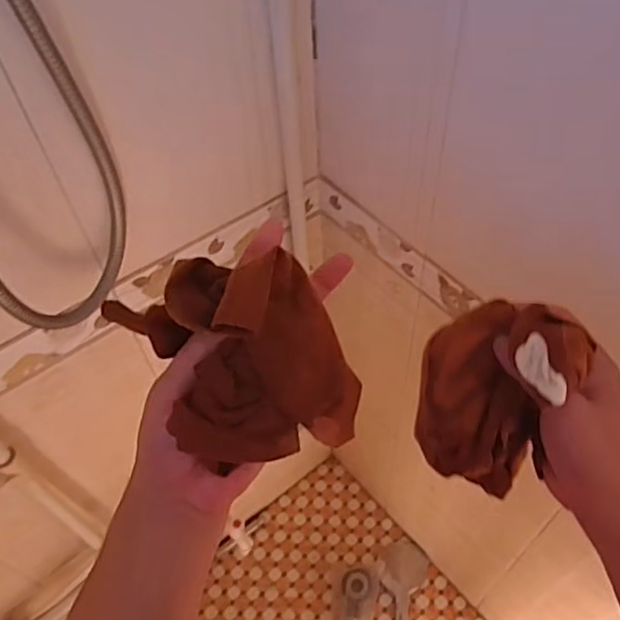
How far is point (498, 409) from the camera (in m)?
0.321
